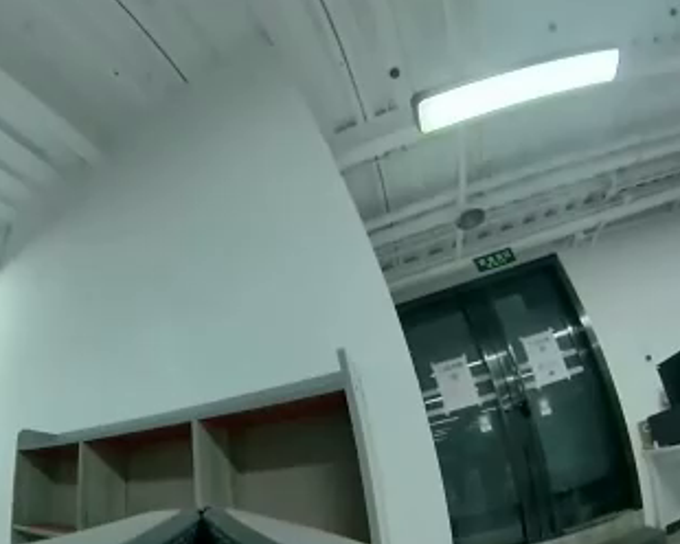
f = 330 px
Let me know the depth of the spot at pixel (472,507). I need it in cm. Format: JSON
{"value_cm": 243.2}
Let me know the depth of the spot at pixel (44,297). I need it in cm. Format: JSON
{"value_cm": 97.1}
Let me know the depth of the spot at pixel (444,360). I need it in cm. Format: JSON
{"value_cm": 311.3}
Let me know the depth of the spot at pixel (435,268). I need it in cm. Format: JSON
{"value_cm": 310.9}
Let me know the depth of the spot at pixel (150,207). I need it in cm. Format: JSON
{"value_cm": 100.4}
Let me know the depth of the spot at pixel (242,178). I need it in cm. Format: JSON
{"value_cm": 93.3}
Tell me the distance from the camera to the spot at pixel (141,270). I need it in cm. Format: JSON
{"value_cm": 86.2}
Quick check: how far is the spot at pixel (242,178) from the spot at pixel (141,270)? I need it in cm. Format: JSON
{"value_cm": 40.0}
